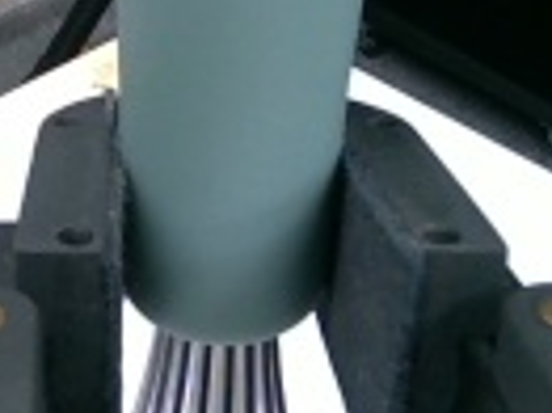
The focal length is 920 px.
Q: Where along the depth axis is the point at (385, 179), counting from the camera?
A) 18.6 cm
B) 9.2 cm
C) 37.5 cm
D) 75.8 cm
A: B
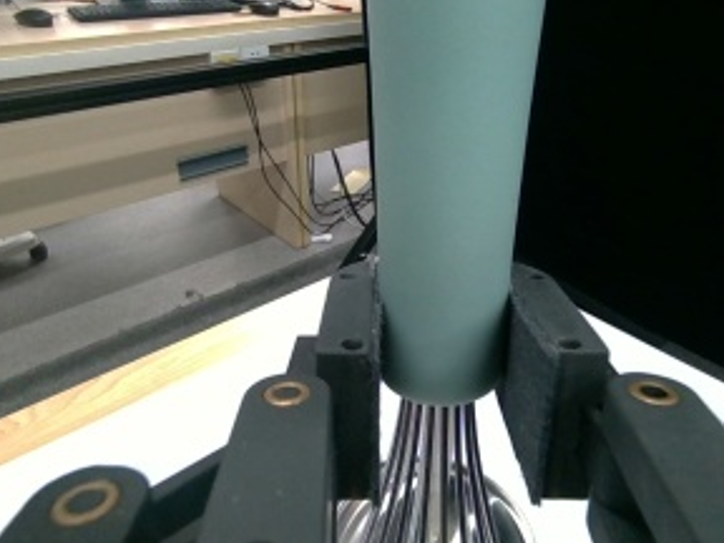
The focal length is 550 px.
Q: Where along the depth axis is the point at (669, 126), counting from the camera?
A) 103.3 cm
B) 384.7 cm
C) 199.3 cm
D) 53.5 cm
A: A
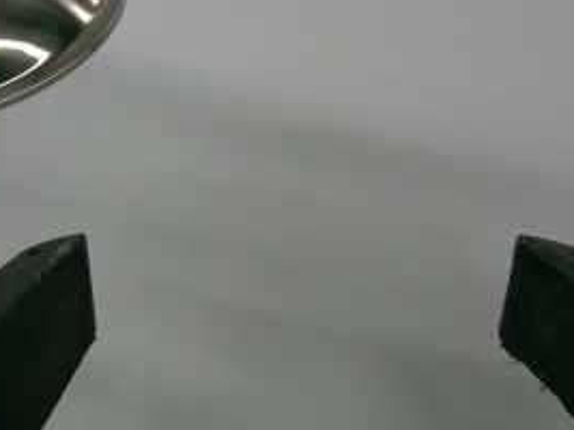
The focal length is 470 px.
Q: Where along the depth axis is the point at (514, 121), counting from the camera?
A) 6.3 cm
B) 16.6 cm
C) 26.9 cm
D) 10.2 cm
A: B
